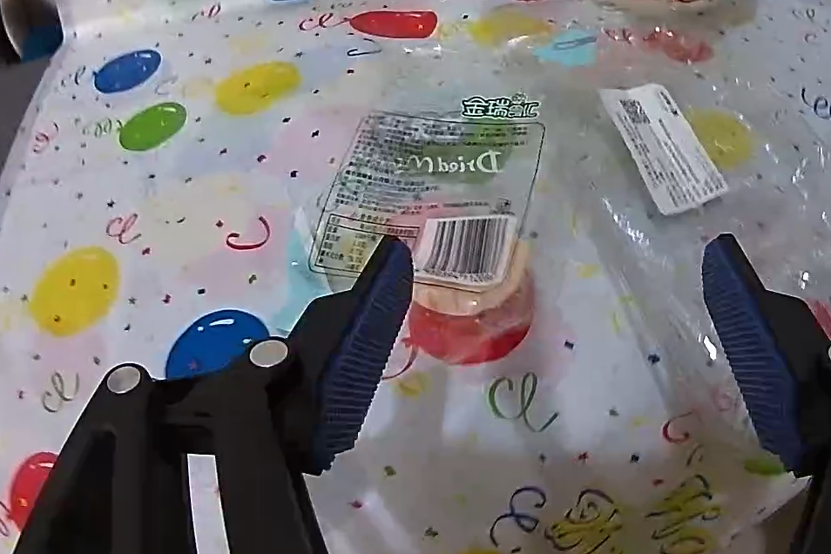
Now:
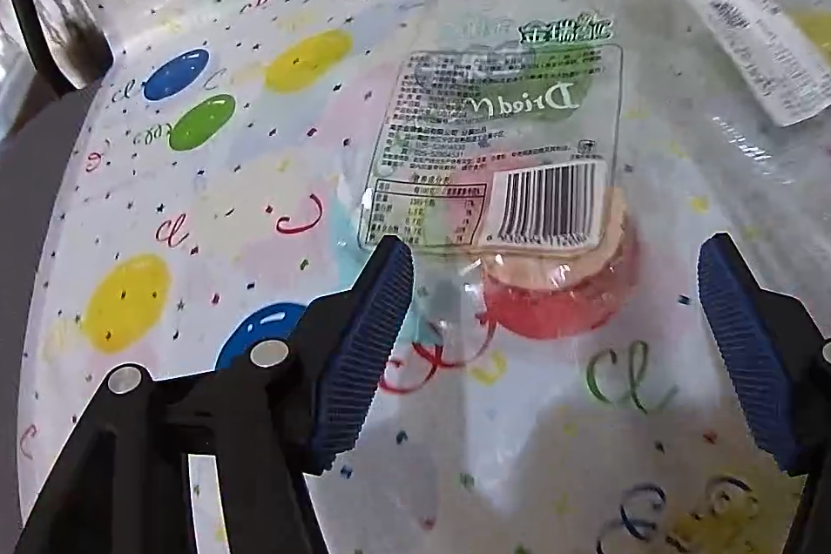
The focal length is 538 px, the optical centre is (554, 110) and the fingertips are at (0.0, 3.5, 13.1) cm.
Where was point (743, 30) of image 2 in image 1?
[645, 128]
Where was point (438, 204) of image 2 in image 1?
[378, 240]
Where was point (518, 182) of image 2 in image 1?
[445, 228]
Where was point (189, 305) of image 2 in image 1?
[140, 301]
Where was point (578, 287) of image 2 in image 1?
[483, 316]
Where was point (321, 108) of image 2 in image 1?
[270, 137]
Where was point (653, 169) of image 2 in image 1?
[553, 238]
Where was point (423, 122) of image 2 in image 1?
[374, 171]
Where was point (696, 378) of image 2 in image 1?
[573, 407]
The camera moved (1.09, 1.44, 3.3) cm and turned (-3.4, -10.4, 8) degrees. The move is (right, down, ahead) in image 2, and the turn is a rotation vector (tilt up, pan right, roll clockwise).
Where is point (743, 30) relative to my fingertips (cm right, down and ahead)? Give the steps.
Same point in image 1: (645, 128)
Lens distortion: too large to triangulate
Depth by eye ≈ 17.8 cm
Right of the camera ≈ 6.6 cm
Down from the camera ≈ -2.8 cm
From the fingertips = (right, down, depth) - fingertips = (6.6, -2.8, 17.8) - (0.0, 3.5, 13.1) = (6.6, -6.3, 4.7) cm
Between the fingers? no
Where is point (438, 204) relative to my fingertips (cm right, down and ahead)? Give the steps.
Same point in image 1: (378, 240)
Lens distortion: too large to triangulate
Depth by eye ≈ 15.9 cm
Right of the camera = (x - centre x) × depth / focal length = (438 - 554) × 15.9 / 538 = -3.4 cm
Down from the camera = (y - centre y) × depth / focal length = (204 - 110) × 15.9 / 538 = 2.8 cm
From the fingertips = (right, down, depth) - fingertips = (-3.4, 2.8, 15.9) - (0.0, 3.5, 13.1) = (-3.4, -0.7, 2.8) cm
Between the fingers? no
